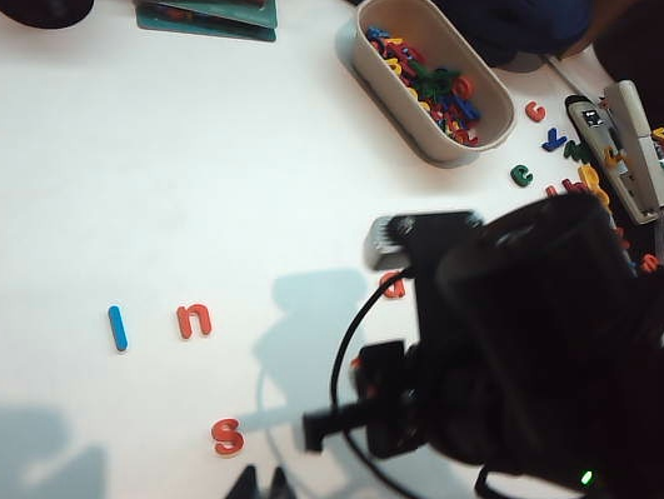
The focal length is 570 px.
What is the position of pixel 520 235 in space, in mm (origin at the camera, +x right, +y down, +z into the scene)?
(64, -5, 194)

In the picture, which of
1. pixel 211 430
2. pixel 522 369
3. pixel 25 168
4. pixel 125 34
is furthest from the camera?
pixel 125 34

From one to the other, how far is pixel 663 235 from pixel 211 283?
1.648 feet

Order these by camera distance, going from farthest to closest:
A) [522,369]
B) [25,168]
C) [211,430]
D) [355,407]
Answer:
[25,168] → [211,430] → [355,407] → [522,369]

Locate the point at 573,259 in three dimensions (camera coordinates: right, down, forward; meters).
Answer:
(0.072, 0.003, 0.171)

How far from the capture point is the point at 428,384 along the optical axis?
0.917ft

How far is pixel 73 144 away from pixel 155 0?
162 millimetres

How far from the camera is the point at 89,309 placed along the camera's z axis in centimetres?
39.4

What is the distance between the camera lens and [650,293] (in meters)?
0.188

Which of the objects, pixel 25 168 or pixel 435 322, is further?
pixel 25 168

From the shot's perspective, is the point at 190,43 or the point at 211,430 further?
the point at 190,43

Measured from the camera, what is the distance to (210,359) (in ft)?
1.349

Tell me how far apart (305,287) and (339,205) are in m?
0.089

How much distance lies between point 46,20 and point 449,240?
38.8 cm

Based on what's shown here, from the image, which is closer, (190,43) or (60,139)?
(60,139)

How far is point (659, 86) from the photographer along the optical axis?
0.741 m

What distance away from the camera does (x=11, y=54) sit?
45.0 centimetres

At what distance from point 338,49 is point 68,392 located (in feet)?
1.355

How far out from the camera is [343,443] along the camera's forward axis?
0.423 m

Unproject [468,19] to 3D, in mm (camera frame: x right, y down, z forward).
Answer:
(144, -243, 610)

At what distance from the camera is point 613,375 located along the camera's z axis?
17.8cm

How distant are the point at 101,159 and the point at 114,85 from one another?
73mm

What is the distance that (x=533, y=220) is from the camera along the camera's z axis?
8.01 inches
